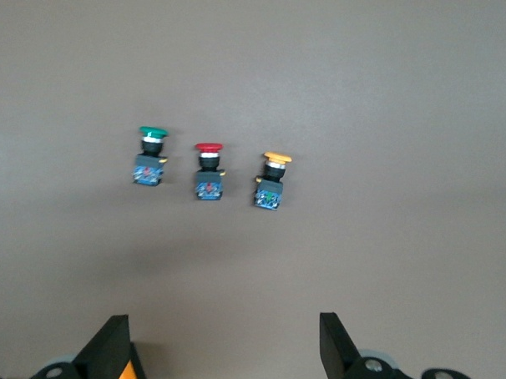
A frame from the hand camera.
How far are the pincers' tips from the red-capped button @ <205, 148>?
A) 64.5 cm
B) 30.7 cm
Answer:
B
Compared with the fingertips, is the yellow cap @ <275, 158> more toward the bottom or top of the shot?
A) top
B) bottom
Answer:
A
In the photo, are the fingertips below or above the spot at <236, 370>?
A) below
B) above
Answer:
B
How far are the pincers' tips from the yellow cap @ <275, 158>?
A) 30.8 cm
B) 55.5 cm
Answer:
A
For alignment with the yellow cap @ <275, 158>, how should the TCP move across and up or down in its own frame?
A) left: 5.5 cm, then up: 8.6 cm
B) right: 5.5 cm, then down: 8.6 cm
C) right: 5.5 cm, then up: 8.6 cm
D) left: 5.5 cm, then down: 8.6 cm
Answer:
C
